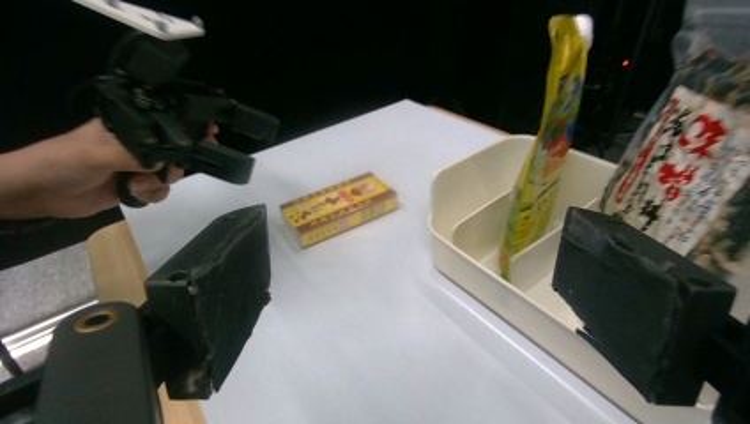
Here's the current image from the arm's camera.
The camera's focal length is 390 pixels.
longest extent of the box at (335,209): 12.0 centimetres
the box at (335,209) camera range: 41.3 centimetres
